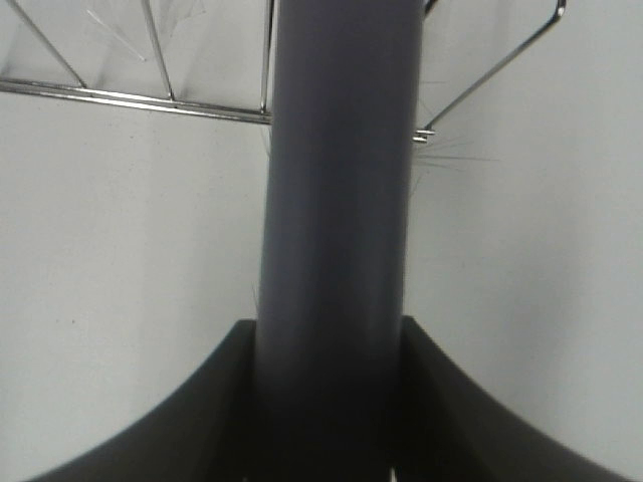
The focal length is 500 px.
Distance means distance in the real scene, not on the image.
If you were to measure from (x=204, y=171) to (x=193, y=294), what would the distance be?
2.15 inches

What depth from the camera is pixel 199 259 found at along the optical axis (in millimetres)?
221

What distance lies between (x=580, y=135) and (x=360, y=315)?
202mm

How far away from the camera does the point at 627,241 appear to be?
24.8 centimetres

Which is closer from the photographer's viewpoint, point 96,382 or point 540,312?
point 96,382

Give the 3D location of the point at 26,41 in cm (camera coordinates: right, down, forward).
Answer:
(-12.5, -7.7, 21.6)

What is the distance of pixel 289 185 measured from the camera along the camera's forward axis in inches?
3.83

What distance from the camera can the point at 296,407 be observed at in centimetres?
9.4

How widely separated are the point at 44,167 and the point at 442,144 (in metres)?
0.18

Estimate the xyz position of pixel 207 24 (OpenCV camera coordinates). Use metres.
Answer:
(-0.051, -0.088, 0.225)

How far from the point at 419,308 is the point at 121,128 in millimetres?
156

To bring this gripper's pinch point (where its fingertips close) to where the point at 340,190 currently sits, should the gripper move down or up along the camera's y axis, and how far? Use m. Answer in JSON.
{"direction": "up", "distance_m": 0.038}

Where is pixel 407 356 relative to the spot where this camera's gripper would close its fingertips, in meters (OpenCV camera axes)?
(0.017, -0.004, -0.017)

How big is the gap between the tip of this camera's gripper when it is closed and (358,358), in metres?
0.03

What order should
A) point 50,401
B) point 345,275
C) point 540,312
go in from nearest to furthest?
point 345,275, point 50,401, point 540,312

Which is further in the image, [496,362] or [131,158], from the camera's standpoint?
[131,158]

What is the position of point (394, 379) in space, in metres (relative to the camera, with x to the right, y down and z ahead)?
(0.014, 0.031, 0.100)

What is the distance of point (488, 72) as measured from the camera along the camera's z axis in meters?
0.24

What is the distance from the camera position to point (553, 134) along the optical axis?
0.803ft

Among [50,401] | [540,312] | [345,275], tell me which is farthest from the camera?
[540,312]

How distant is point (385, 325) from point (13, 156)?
18.9cm

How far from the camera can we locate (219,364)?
9.7 cm

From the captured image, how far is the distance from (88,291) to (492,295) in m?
0.18

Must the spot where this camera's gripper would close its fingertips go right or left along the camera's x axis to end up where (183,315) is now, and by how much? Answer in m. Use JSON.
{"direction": "left", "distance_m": 0.060}

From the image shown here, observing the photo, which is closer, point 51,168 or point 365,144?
point 365,144

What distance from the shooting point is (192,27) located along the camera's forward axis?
0.22 metres

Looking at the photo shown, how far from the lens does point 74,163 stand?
0.710 ft
